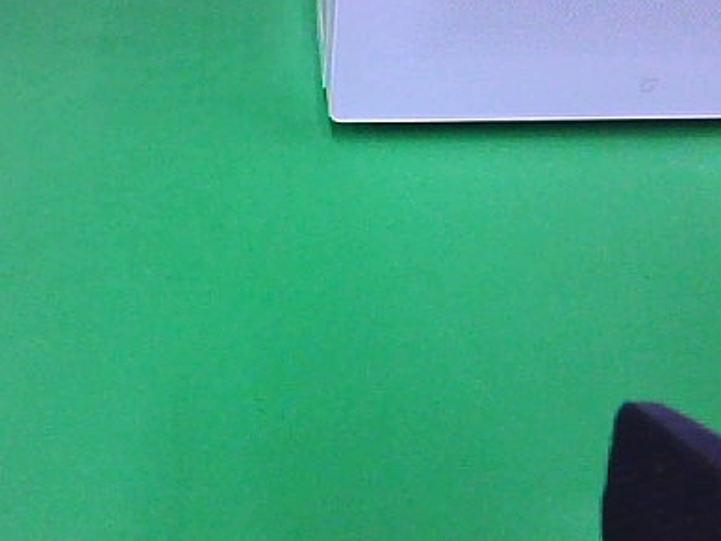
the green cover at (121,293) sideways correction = left: 61 mm
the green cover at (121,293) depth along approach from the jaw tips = 331 mm
